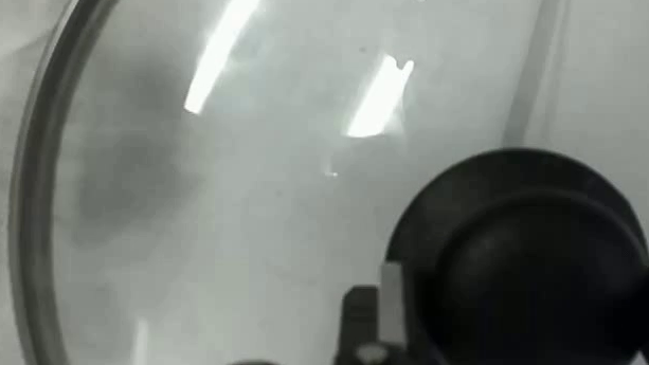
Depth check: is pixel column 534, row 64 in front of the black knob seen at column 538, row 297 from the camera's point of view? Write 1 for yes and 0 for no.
0

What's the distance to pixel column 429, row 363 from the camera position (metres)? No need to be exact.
0.15 metres

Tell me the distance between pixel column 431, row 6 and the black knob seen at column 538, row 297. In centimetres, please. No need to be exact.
8 centimetres

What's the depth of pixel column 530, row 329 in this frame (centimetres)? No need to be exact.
15 centimetres

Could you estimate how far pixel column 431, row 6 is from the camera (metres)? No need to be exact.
0.20 metres

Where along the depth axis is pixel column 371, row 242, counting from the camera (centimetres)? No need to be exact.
20 centimetres

